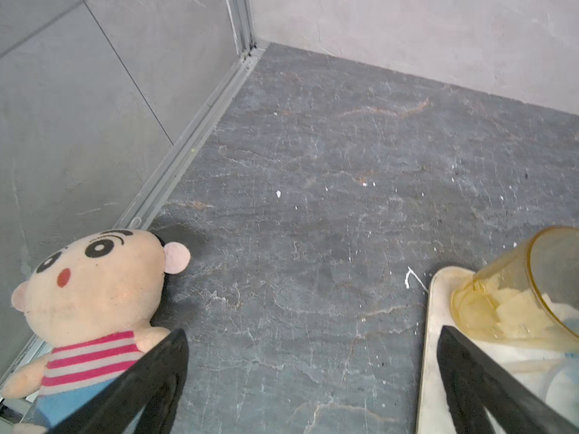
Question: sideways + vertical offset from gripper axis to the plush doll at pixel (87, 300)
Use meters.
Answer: 0.192 meters to the left, 0.077 meters down

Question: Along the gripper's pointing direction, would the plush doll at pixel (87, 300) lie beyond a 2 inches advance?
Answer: Yes

